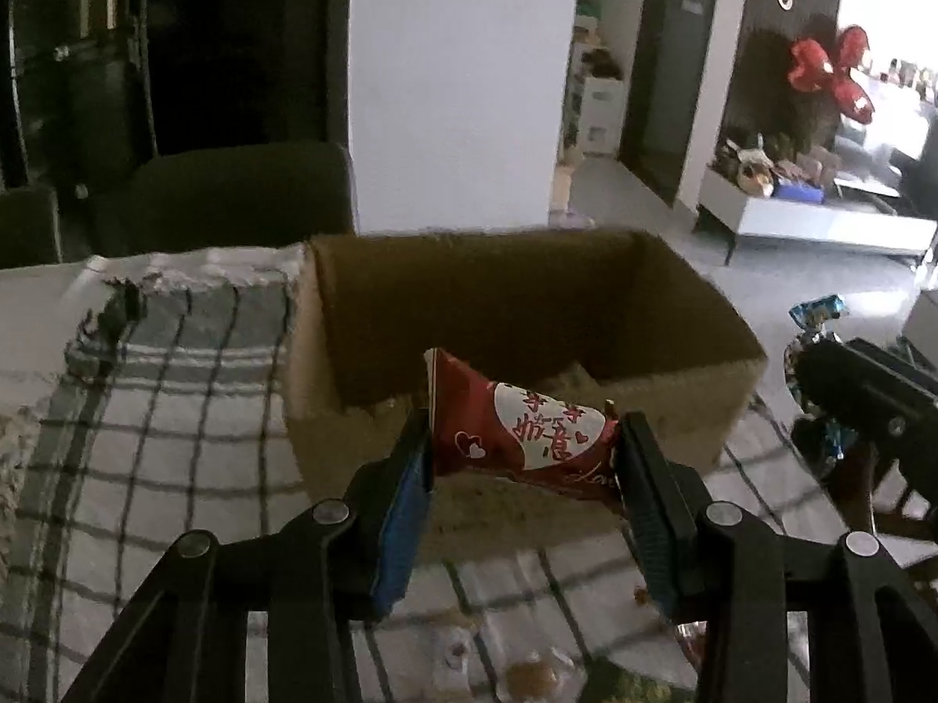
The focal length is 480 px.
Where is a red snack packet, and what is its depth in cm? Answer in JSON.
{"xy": [494, 427], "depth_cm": 10.9}
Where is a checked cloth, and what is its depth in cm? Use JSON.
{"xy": [164, 438], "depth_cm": 30.2}
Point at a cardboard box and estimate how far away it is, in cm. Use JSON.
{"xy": [591, 317], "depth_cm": 36.4}
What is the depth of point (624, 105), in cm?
335.7
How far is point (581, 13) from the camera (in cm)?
357.4
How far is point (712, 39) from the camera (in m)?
2.217
